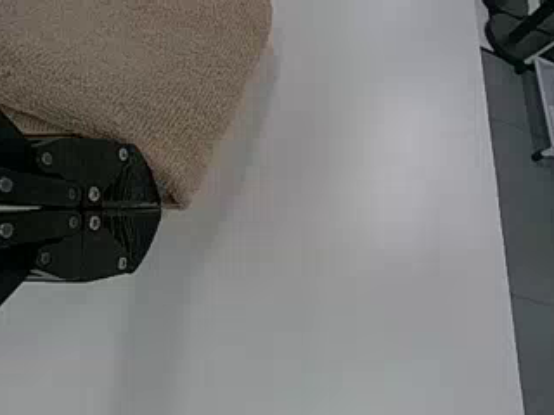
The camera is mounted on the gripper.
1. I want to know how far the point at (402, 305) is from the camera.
25.1 cm
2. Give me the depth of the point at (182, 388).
19.6 cm
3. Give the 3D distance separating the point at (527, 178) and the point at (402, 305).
164.8 cm
